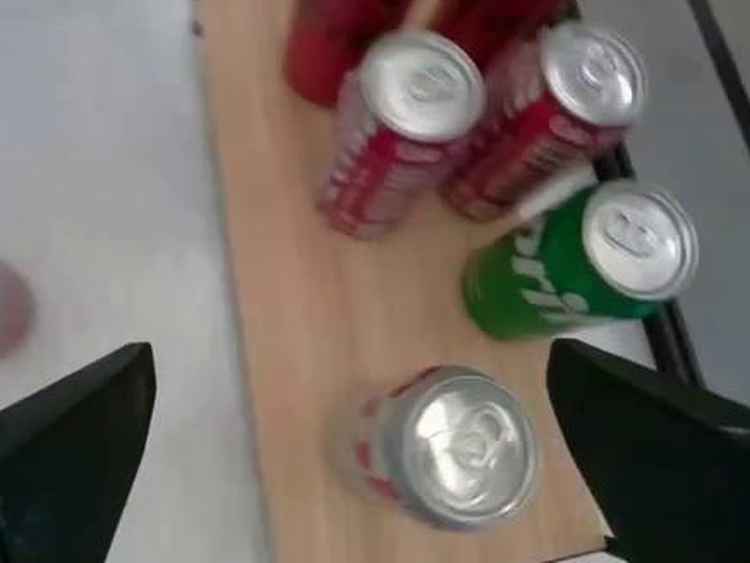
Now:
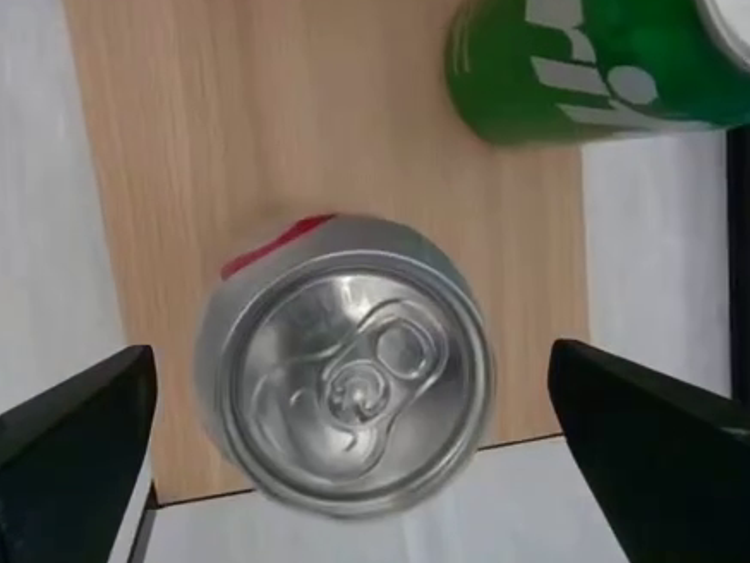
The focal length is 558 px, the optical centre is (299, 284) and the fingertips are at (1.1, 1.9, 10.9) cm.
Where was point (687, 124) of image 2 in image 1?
[605, 319]
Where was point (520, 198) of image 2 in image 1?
[520, 371]
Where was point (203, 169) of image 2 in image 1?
[316, 364]
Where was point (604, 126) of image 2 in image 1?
[564, 323]
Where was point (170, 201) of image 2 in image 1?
[295, 389]
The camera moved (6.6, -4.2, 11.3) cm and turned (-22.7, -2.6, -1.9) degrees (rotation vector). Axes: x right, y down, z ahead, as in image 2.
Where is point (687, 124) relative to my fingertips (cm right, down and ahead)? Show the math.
Match in image 1: (605, 319)
Lens distortion: small
Without the rotation = (605, 319) rotated by (22.7, 2.6, 1.9) degrees = (659, 100)
Shift in x = 659 - 687 = -28 px
Pixels from centre = 659 - 299 = 360 px
Depth = (focal length × move right - pixels from centre × move ahead) / shift = (558 × 6.6 - 360 × 11.3) / (-28) = (3682.8 - 4068) / (-28) = -385.2 / (-28) = 13.8 cm
Right of the camera ≈ 9.7 cm
Down from the camera ≈ -4.1 cm
Offset = (right, down, depth) - fingertips = (9.7, -4.1, 13.8) - (1.1, 1.9, 10.9) = (8.6, -6.0, 2.9) cm
If I closed now, would that point be between the fingertips? no
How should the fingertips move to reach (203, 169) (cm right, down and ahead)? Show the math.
Match in image 1: (316, 364)
Lens distortion: small
Without the rotation = (316, 364) rotated by (22.7, 2.6, 1.9) degrees = (343, 140)
Shift in x = 343 - 203 = 140 px
Pixels from centre = 343 - 299 = 44 px
Depth = (focal length × move right - pixels from centre × move ahead) / shift = (558 × 6.6 - 44 × 11.3) / 140 = (3682.8 - 497.2) / 140 = 3185.6 / 140 = 22.8 cm
Right of the camera = (x - centre x) × depth / focal length = (203 - 299) × 22.8 / 558 = -3.9 cm
Down from the camera = (y - centre y) × depth / focal length = (169 - 284) × 22.8 / 558 = -4.7 cm
Offset = (right, down, depth) - fingertips = (-3.9, -4.7, 22.8) - (1.1, 1.9, 10.9) = (-5.0, -6.6, 11.9) cm
If I closed now, would that point be between the fingertips? no
